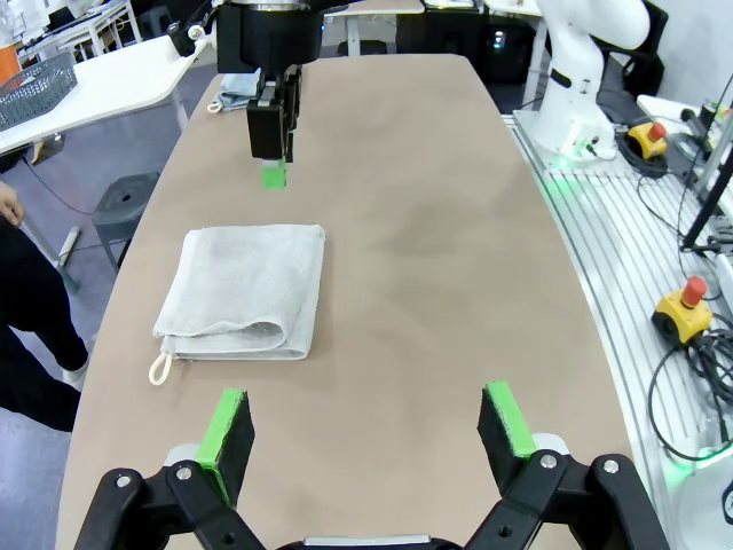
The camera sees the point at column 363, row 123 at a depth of 687 mm.
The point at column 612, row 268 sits 648 mm from the camera.
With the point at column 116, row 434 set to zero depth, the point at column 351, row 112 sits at 344 mm.
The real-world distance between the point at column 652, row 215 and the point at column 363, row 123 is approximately 628 mm.
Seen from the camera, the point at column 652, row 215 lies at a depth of 729 mm.
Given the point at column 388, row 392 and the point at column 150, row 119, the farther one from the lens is the point at column 150, row 119.
